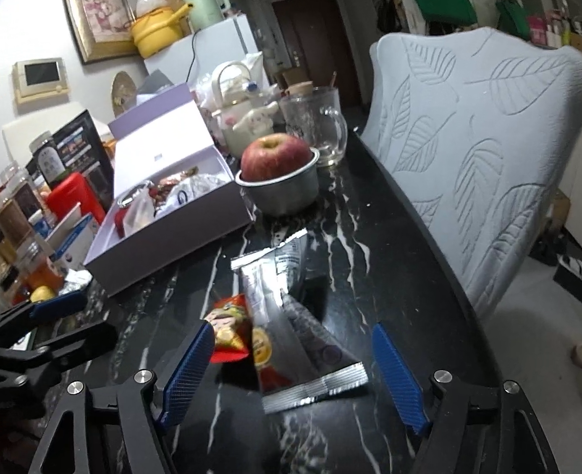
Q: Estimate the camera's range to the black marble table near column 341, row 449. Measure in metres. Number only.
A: 0.104
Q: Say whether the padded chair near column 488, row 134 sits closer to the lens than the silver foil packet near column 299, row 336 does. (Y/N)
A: N.
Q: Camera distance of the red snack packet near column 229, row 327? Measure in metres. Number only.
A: 0.151
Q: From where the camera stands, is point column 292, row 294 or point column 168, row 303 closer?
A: point column 292, row 294
